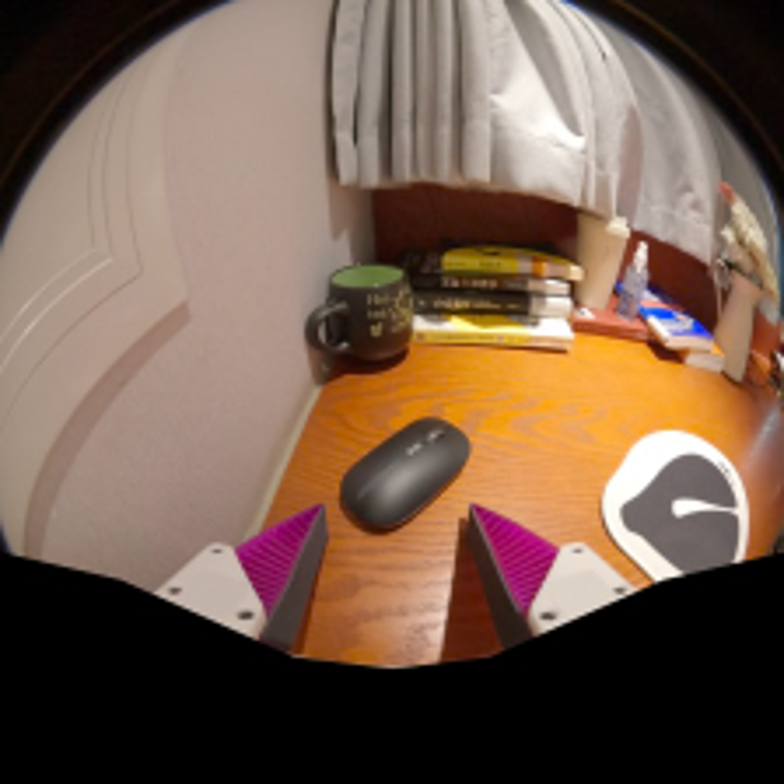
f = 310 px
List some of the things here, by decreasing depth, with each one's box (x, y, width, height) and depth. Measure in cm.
- book: [410, 270, 160, 28], 38.2 cm
- book: [399, 245, 185, 35], 38.1 cm
- book: [413, 290, 161, 28], 38.0 cm
- book: [570, 294, 84, 49], 38.0 cm
- book: [413, 315, 161, 35], 34.5 cm
- clear spray bottle: [616, 242, 32, 76], 33.6 cm
- beige cup: [574, 214, 56, 94], 33.1 cm
- black mug: [304, 266, 109, 94], 28.7 cm
- black computer mouse: [340, 416, 129, 112], 20.4 cm

